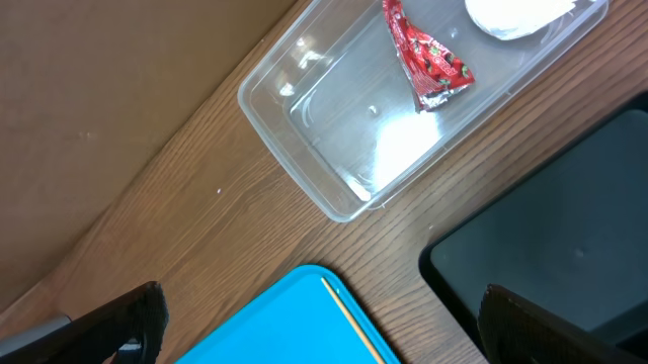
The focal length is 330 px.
**Question:** how far is it the point at (x=598, y=242) to the point at (x=245, y=329)
I need it in cm. No need to be exact.
**Answer:** 44 centimeters

**Question:** how far is it the point at (x=343, y=209) to the point at (x=282, y=89)
I need it in cm. No need to be exact.
**Answer:** 17 centimeters

**Question:** how far is it the point at (x=179, y=214) to the point at (x=468, y=158)
I need it in cm. No need to be exact.
**Answer:** 42 centimeters

**Question:** How far is the point at (x=179, y=214) from where the picture was taken in cm? No need to be exact.
**Answer:** 51 centimeters

